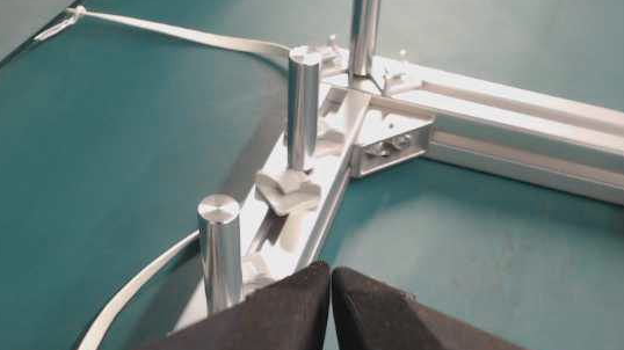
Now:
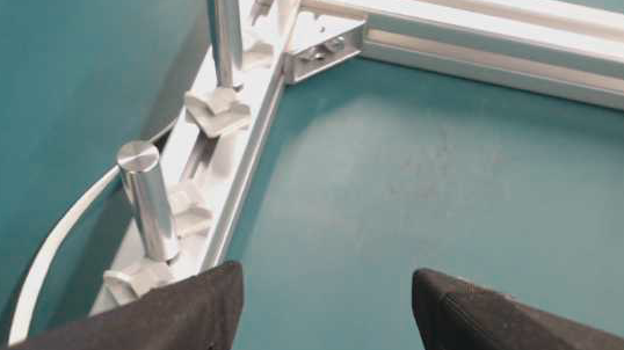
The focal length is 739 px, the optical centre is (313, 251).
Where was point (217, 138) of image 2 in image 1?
[286, 216]
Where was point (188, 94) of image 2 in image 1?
[260, 172]
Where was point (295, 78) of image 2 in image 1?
[360, 171]
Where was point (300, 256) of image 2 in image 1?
hidden
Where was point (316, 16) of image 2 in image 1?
[384, 115]
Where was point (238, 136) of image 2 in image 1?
[306, 216]
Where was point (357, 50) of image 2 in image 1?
[422, 150]
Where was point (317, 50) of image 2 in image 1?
[383, 146]
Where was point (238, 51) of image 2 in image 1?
[312, 135]
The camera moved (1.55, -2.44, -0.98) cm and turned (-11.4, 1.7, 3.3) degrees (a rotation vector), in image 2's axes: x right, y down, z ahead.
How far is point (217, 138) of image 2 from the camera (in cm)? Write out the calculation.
Same point in image 1: (286, 216)
Lens distortion: small
Without the rotation = (286, 216) rotated by (11.4, -1.7, -3.3) degrees = (256, 67)
Parallax in y = 67 − 138 = -71 px
Pixels from centre = 67 − 251 = -184 px
Depth = (focal length × move down − pixels from centre × move ahead) ÷ parallax = (739 × (-2.44) − (-184) × (-0.98)) ÷ (-71) = (-1803.16 − 180.32) ÷ (-71) = -1983.48 ÷ (-71) = 27.9 cm
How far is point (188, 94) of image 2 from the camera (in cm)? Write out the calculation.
Same point in image 1: (260, 172)
Lens distortion: small
Without the rotation = (260, 172) rotated by (11.4, -1.7, -3.3) degrees = (226, 22)
Parallax in y = 22 − 94 = -72 px
Pixels from centre = 22 − 251 = -229 px
Depth = (focal length × move down − pixels from centre × move ahead) ÷ parallax = (739 × (-2.44) − (-229) × (-0.98)) ÷ (-72) = (-1803.16 − 224.42) ÷ (-72) = -2027.58 ÷ (-72) = 28.2 cm
